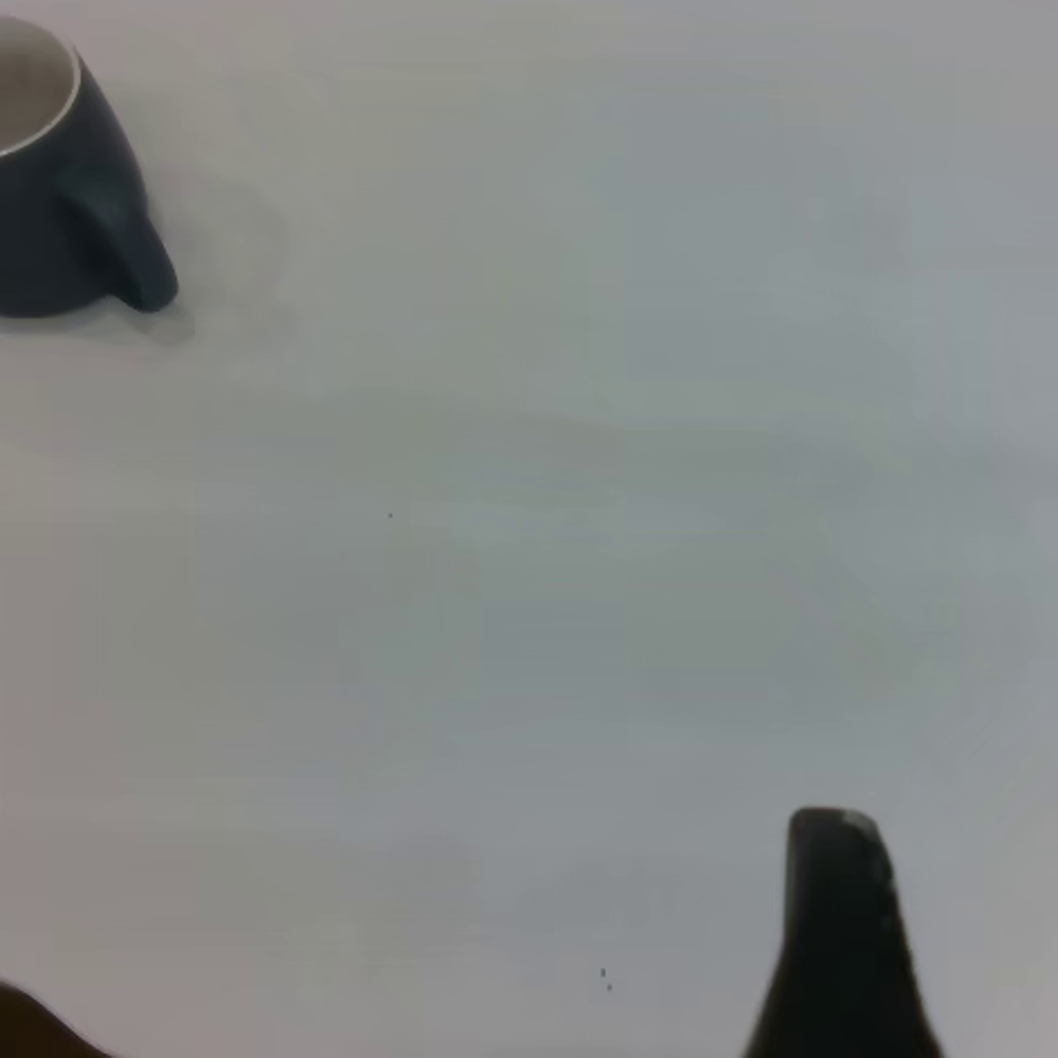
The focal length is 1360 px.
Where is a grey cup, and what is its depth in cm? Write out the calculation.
Position in the image: (10, 193)
Edges: (43, 28), (43, 317)
Size in the image = 317 − 28 = 289 px
Actual size ≈ 11.1 cm
Distance from the camera = focal length × actual size / size in the image = 1360 × 11.1 / 289 = 52.2 cm
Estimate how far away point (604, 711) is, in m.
0.495
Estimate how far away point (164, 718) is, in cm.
48.7
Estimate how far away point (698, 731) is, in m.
0.493
